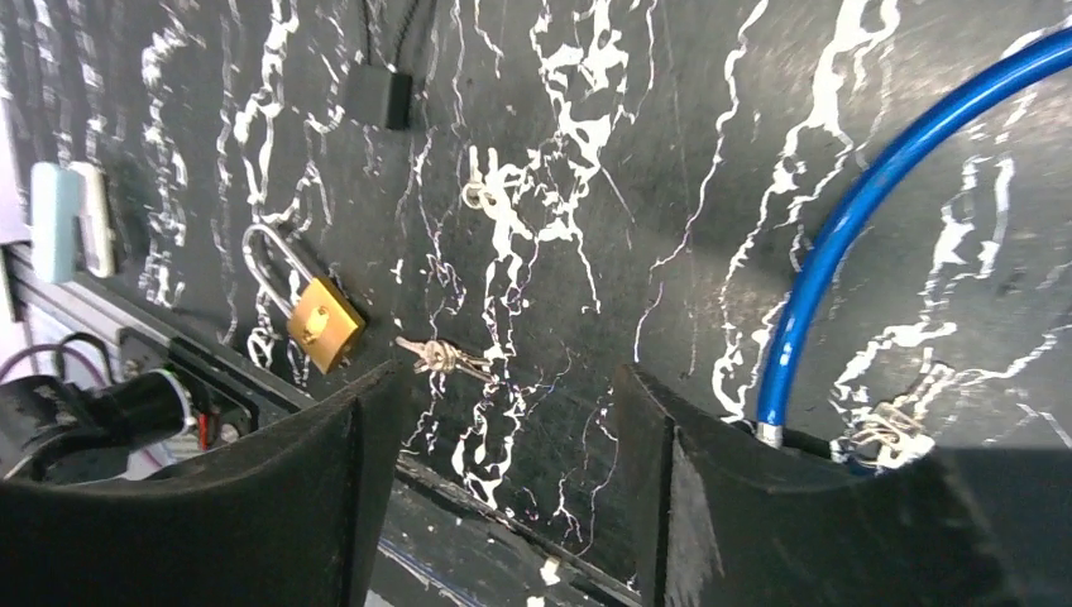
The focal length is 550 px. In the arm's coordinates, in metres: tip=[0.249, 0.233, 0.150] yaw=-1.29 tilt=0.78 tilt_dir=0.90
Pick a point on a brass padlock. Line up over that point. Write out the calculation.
Brass padlock: at (325, 323)
Where the gripper would land: (659, 281)
Gap right in the image ≈ -0.220 m
Gap up in the image ≈ -0.047 m
Image right, in the arm's axes = (cos(yaw), sin(yaw)) = (cos(-1.29), sin(-1.29)) = (0.277, -0.961)
Image up, in the arm's axes = (-sin(yaw), cos(yaw)) = (0.961, 0.277)
Move = gap right * image right + gap up * image up = -0.220 * (0.277, -0.961) + (-0.047) * (0.961, 0.277) = (-0.106, 0.198) m
New position = tip + move = (0.249, 0.233) + (-0.106, 0.198) = (0.143, 0.431) m
Distance to move = sqrt((-0.106)^2 + 0.198^2) = 0.225 m
Lined up to begin with (within 0.02 m)? 0.225 >= 0.02, so no
